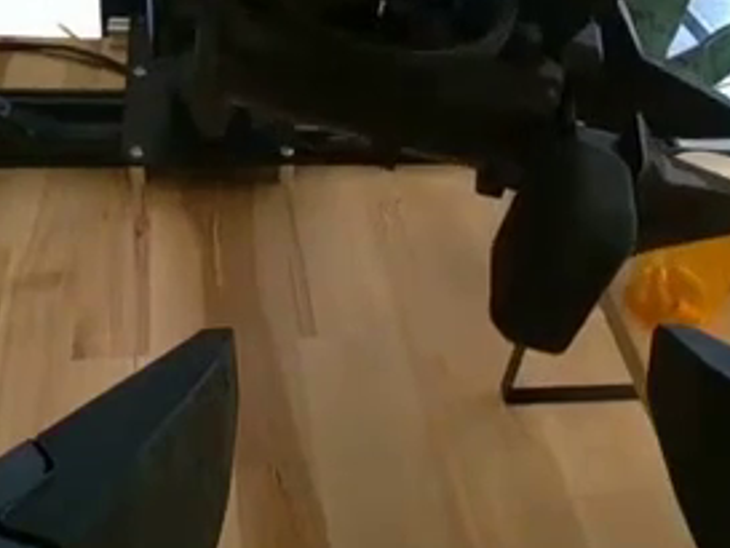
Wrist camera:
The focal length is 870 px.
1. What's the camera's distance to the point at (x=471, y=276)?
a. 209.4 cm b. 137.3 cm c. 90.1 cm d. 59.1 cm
d
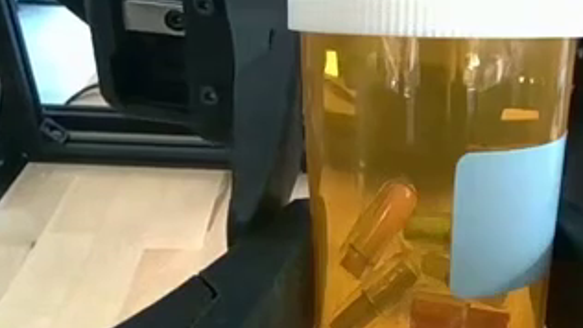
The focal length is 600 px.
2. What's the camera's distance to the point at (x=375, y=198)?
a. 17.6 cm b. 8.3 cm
b
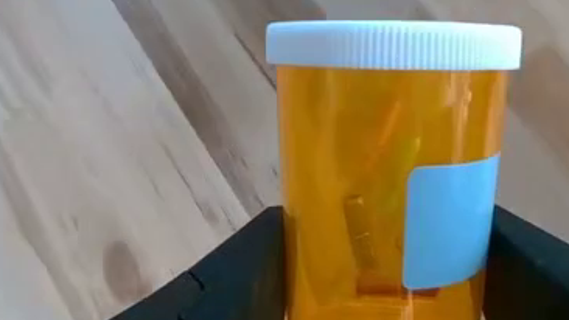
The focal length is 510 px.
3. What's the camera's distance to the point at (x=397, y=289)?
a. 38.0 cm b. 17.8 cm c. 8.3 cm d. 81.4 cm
c
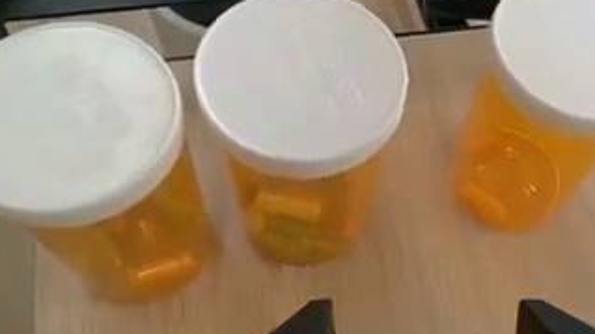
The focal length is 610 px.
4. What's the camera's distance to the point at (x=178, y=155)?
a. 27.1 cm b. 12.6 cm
b
